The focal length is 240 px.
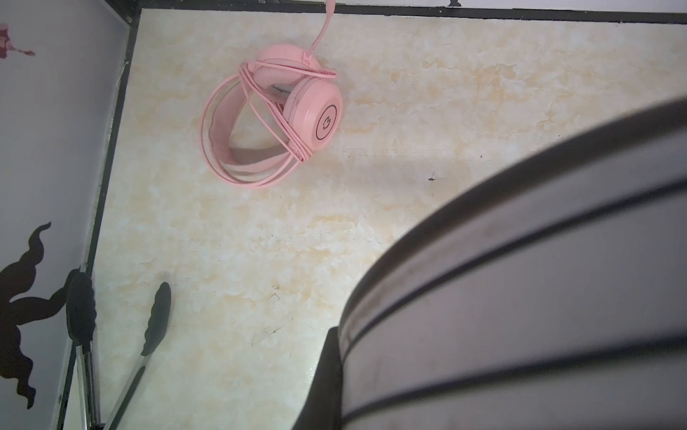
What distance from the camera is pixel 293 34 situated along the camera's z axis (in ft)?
1.445

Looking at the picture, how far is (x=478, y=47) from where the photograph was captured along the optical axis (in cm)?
43.7

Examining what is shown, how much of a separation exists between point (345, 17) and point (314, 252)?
40.5 centimetres

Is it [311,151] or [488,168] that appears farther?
[488,168]

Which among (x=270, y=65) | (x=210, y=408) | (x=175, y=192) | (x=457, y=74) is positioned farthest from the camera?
(x=457, y=74)

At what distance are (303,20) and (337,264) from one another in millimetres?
417

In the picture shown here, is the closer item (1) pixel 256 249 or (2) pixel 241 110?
(1) pixel 256 249

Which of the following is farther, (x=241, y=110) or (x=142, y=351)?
(x=241, y=110)

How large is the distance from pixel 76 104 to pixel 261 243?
385 millimetres

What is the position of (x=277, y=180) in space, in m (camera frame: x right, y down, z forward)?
(-0.109, -0.036, 0.377)

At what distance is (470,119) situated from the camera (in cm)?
41.5

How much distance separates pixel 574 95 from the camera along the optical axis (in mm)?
423

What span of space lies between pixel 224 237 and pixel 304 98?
0.237 m

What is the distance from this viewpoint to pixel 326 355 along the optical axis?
83mm

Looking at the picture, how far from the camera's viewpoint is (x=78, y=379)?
33.6 cm

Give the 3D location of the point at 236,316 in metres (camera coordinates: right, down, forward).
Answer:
(-0.168, 0.159, 0.365)

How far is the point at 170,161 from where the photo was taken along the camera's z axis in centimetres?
40.2

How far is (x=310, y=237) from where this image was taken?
384 mm

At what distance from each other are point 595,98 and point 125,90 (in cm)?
83.2

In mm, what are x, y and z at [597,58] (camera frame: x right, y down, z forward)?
(454, -247, 434)

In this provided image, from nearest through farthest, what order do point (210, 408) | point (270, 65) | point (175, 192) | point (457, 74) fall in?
point (270, 65), point (210, 408), point (175, 192), point (457, 74)

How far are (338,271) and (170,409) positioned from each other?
0.300 m

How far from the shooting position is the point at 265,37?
17.29 inches
